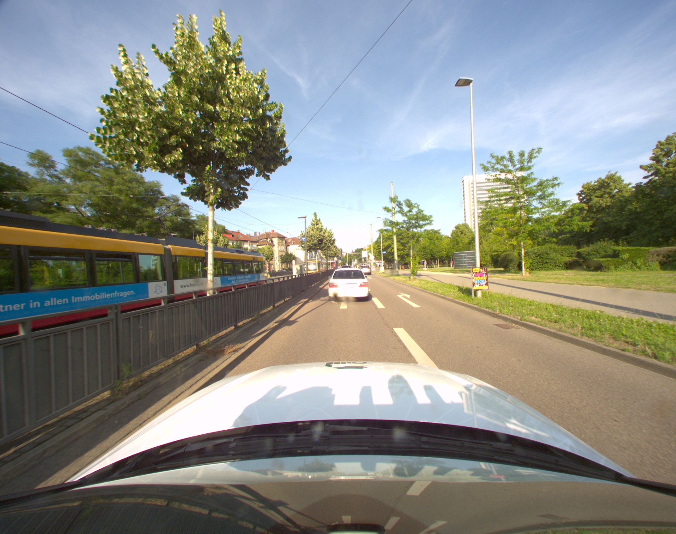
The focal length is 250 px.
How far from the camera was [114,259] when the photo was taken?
471 inches

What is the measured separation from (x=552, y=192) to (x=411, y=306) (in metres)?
13.6

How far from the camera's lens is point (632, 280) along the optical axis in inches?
440

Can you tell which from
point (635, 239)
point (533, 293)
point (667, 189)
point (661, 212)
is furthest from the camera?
point (661, 212)

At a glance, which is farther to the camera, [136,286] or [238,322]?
[136,286]

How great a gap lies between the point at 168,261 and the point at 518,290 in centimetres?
1634

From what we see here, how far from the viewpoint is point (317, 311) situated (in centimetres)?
879

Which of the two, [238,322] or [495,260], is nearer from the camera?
[238,322]

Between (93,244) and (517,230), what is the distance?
24274 mm

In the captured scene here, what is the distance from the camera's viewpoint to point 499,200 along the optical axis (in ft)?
59.7

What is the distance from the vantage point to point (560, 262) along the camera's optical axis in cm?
2304

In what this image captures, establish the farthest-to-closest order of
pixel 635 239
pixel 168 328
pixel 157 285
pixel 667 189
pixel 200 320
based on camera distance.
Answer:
pixel 667 189, pixel 635 239, pixel 157 285, pixel 200 320, pixel 168 328

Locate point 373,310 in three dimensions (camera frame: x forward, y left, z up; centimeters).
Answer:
(899, -108, -156)

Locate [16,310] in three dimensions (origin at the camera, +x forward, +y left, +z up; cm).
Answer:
(656, 846, -116)

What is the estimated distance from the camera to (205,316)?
4.39 metres

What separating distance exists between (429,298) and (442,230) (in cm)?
5245

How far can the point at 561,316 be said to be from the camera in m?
6.00

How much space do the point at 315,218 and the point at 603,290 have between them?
69.6 ft

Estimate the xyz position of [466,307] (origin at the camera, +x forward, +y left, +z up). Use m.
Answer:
(8.99, -4.39, -1.48)

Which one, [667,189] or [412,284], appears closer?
[412,284]

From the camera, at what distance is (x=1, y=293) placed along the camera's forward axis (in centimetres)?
631

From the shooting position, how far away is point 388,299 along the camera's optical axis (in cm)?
1161

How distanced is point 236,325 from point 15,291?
20.3 ft
